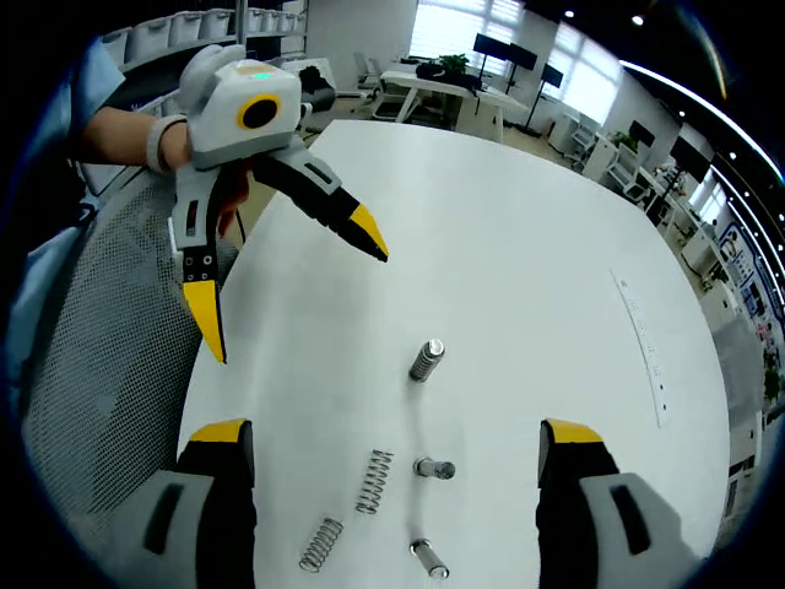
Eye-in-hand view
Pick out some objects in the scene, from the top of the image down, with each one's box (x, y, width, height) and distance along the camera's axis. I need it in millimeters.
1. white desk: [381, 70, 148, 72], 1428 mm
2. white desk: [179, 120, 550, 469], 206 mm
3. metal spring: [356, 449, 38, 65], 164 mm

